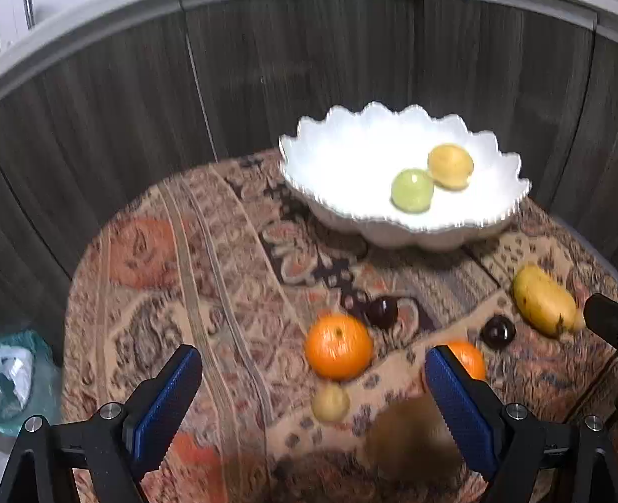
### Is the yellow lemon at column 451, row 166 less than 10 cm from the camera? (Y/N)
N

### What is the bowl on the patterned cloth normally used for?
Holding or serving food.

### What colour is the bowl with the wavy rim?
The bowl is white.

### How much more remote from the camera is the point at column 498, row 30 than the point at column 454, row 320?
Around 8.9 cm deeper.

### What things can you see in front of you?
I can see a bowl, several fruits of different kinds, a patterned cloth and a plastic bag.

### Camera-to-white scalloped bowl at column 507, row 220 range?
Close to 23.1 cm.

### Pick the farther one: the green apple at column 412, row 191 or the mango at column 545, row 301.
It would be the green apple.

